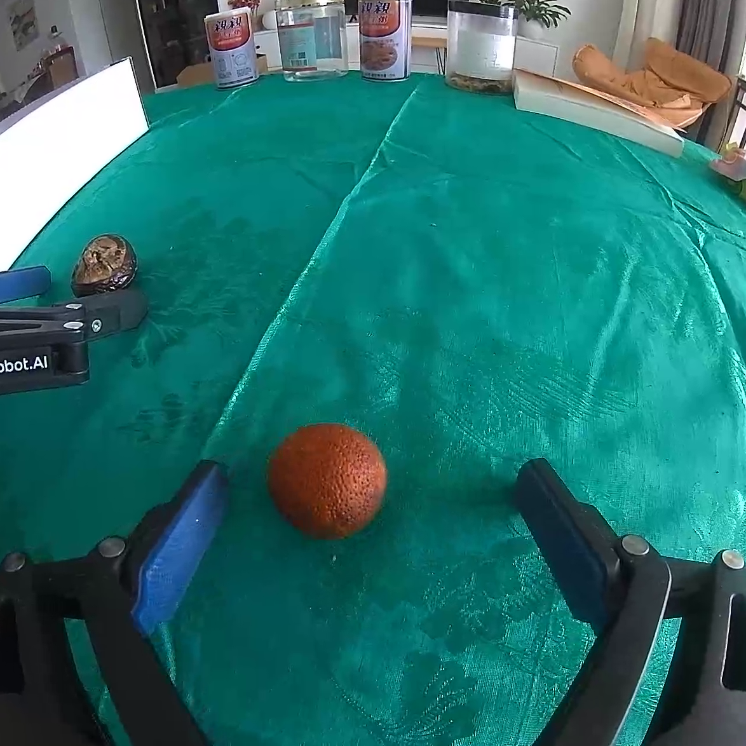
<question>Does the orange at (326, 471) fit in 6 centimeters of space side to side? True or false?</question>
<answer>True.</answer>
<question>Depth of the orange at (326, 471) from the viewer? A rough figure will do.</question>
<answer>10 centimeters.</answer>
